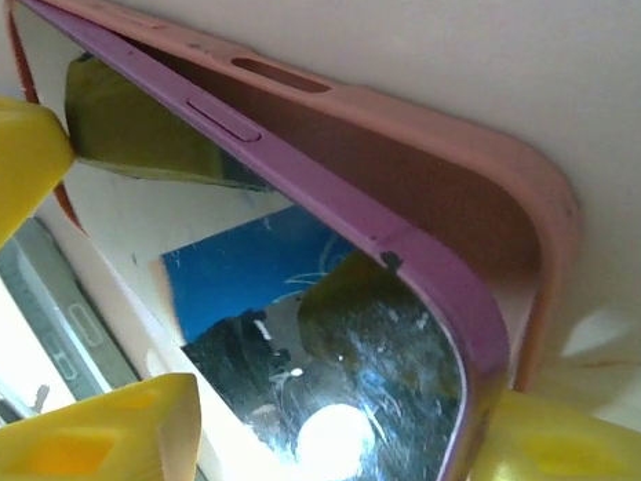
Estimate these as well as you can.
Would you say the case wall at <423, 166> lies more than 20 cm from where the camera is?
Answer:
no
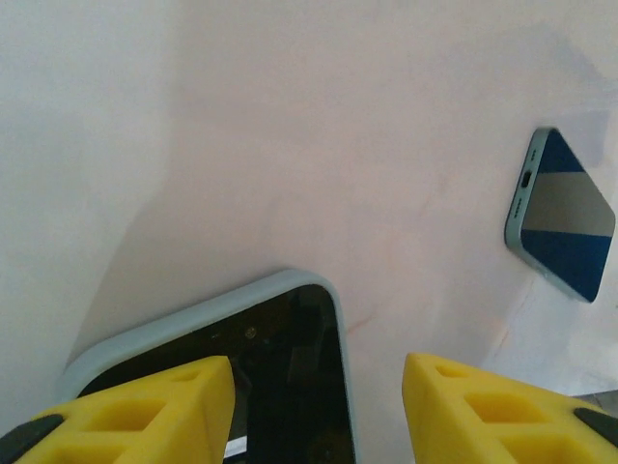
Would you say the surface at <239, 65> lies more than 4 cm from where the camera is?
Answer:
yes
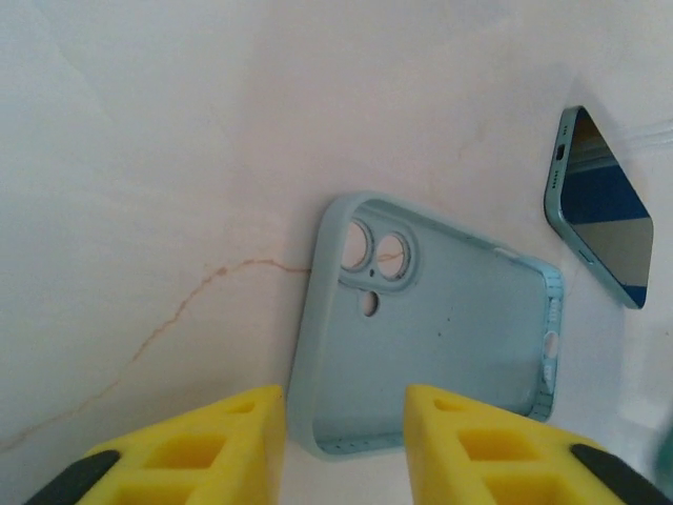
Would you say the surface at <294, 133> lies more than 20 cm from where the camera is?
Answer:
no
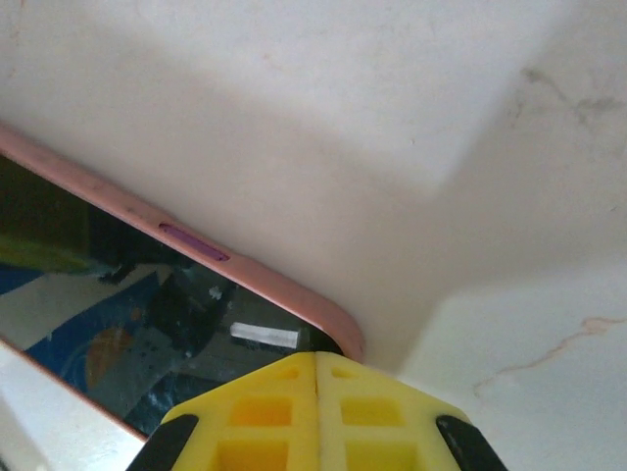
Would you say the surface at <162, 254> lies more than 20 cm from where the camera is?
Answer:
no
